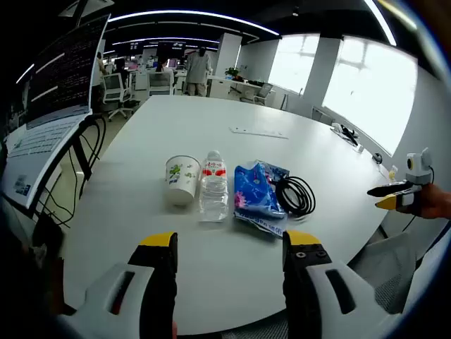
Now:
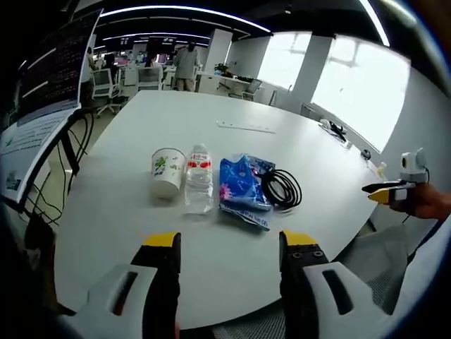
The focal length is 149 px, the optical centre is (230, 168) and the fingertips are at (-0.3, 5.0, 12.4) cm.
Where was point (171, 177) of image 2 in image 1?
[186, 185]
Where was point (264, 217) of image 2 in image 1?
[278, 225]
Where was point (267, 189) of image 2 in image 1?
[281, 197]
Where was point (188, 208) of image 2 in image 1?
[203, 216]
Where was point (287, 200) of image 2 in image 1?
[301, 208]
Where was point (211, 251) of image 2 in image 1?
[225, 258]
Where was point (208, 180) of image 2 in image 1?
[223, 188]
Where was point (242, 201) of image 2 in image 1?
[257, 209]
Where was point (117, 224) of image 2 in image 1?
[130, 231]
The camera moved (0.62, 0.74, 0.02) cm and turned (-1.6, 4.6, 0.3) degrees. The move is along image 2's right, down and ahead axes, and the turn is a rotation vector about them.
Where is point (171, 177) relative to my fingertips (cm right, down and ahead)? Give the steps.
Same point in image 1: (186, 185)
Lens distortion: small
Without the rotation = (186, 185) rotated by (1.6, -4.6, -0.3) degrees = (173, 181)
Shift in y = 181 - 177 = 4 px, too small to triangulate
Depth ≈ 23.7 cm
Right of the camera ≈ -9.8 cm
Down from the camera ≈ 1.6 cm
From the fingertips = (right, down, depth) - fingertips = (-9.8, 1.6, 23.7) - (-0.3, 5.0, 12.4) = (-9.5, -3.4, 11.3) cm
Between the fingers? no
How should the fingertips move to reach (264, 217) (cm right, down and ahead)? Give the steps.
Same point in image 1: (278, 225)
Lens distortion: small
Without the rotation = (278, 225) rotated by (1.6, -4.6, -0.3) degrees = (265, 219)
Shift in y = 219 - 217 = 2 px, too small to triangulate
Depth ≈ 27.7 cm
Right of the camera ≈ 6.8 cm
Down from the camera ≈ 9.7 cm
From the fingertips = (right, down, depth) - fingertips = (6.8, 9.7, 27.7) - (-0.3, 5.0, 12.4) = (7.1, 4.7, 15.3) cm
Between the fingers? no
